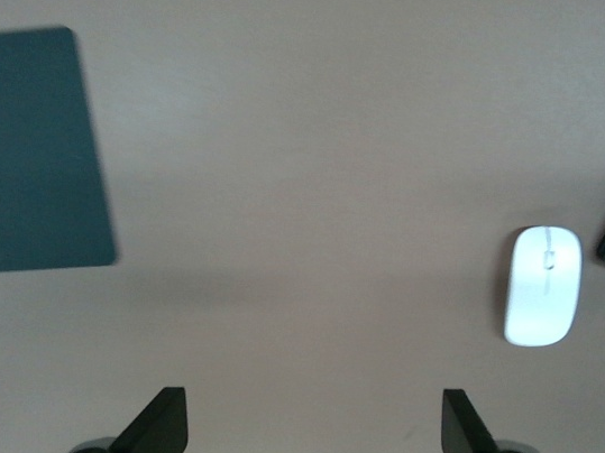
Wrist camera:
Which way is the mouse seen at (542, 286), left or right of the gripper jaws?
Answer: right
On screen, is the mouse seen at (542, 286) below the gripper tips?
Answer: no
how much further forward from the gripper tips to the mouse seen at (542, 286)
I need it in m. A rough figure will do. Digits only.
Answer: 0.21
